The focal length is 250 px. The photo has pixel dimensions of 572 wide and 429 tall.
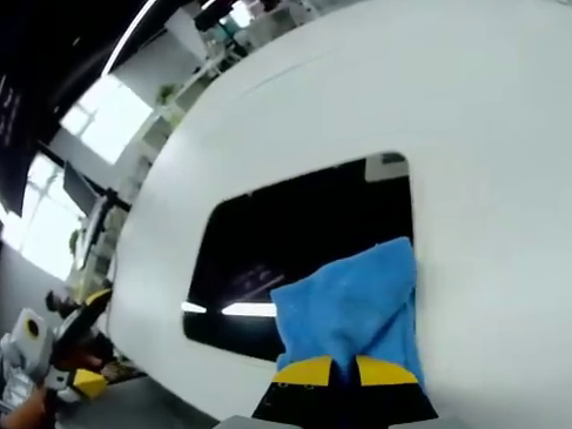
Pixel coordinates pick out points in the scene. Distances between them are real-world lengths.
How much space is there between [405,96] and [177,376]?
38.1 cm

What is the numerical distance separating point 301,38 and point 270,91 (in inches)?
15.36

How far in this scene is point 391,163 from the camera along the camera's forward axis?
17.3 cm

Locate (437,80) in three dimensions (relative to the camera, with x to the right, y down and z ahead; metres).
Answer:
(0.151, -0.152, 0.201)

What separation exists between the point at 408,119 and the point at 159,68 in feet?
20.839

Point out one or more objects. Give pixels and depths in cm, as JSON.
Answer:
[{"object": "cloth", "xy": [354, 307], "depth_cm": 10.4}]

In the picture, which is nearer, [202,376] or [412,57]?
[202,376]

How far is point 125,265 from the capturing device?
0.513 metres

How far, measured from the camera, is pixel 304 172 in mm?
237

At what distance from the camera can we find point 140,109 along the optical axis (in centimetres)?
429.7

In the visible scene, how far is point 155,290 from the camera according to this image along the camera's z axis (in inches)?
12.80

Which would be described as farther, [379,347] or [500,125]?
[500,125]

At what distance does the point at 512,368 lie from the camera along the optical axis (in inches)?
2.52

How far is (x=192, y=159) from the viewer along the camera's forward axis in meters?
0.512

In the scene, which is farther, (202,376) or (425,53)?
(425,53)

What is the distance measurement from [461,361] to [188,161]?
56.8 cm

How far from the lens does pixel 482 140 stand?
0.455 feet

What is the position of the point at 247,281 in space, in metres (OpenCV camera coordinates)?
(-0.034, 0.055, 0.202)
